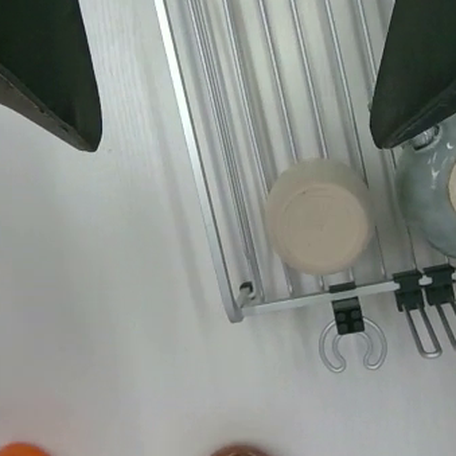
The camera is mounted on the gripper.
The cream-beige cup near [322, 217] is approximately 0.061 m in width.
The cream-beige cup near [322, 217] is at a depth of 0.291 m.
